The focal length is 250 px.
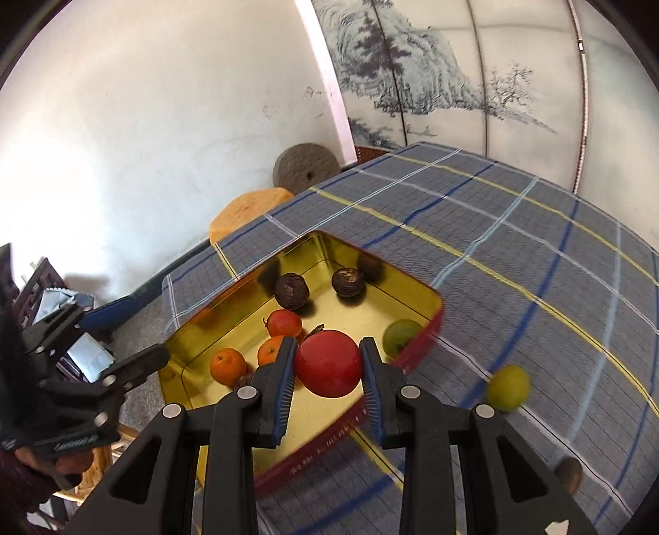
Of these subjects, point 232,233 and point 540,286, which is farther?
point 232,233

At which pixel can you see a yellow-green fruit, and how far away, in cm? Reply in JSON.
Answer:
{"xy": [508, 388], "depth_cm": 13.4}

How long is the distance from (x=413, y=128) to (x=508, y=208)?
1.062 m

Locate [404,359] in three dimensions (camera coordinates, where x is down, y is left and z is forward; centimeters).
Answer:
(5.5, -5.3, 16.3)

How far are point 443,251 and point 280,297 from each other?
196mm

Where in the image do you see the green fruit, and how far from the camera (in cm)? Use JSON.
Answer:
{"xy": [402, 336], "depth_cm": 18.8}

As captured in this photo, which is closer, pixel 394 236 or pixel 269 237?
pixel 394 236

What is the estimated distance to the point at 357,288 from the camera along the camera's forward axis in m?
0.259

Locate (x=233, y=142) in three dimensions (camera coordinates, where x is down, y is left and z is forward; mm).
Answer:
(-818, 563, 1276)

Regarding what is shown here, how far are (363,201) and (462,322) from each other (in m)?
0.265

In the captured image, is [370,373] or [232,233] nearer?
[370,373]

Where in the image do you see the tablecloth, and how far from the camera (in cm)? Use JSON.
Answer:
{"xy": [536, 268], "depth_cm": 22.4}

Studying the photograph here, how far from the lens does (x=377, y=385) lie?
8.2 cm

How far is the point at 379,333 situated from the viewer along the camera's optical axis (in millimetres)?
231

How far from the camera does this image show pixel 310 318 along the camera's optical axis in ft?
0.874

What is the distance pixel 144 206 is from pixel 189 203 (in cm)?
29.7

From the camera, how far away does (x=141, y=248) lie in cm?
127.9

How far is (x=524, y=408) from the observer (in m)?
0.138

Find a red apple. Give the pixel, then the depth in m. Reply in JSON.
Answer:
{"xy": [328, 363], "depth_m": 0.101}

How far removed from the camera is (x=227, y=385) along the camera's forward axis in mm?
214

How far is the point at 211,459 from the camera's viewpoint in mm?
47
